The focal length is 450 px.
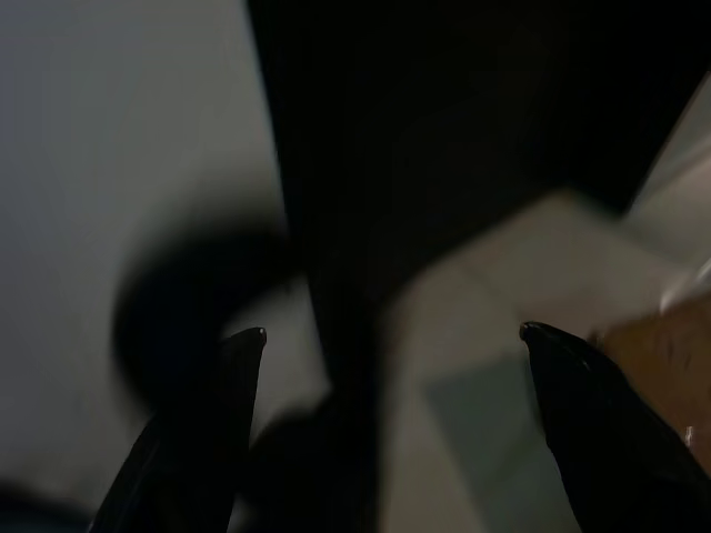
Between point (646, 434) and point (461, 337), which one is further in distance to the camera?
point (461, 337)

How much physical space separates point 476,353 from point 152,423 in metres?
0.804

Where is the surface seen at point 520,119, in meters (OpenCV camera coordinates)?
(0.301, -0.265, 0.823)

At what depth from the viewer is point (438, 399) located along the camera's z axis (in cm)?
78.9

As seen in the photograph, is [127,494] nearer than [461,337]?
Yes

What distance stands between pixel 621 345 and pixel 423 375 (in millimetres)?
348

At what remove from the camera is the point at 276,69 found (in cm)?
31.4

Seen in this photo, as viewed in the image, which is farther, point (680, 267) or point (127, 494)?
point (680, 267)

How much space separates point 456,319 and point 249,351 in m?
0.797

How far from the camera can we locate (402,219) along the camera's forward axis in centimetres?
78.7

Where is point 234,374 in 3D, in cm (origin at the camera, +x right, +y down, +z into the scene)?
(-2.5, 2.3, 9.3)

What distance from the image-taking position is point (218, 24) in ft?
0.887

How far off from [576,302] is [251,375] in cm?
88.3

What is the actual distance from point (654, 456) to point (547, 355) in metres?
0.032

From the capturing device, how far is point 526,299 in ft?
2.878

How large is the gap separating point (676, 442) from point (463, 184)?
79.3 centimetres

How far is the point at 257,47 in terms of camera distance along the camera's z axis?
0.294 m

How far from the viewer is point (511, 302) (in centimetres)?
87.7

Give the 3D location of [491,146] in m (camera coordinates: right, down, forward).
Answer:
(0.247, -0.215, 0.821)

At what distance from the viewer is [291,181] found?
389 millimetres

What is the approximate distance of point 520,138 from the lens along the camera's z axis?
2.765 feet
